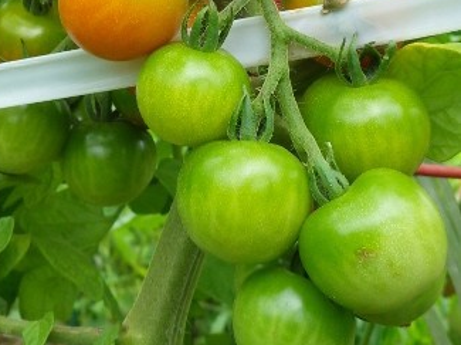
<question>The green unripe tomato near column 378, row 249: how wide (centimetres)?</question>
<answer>3.2</answer>
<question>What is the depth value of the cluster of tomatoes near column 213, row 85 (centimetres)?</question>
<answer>33.9</answer>
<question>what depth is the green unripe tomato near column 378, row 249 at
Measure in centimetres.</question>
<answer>32.0</answer>
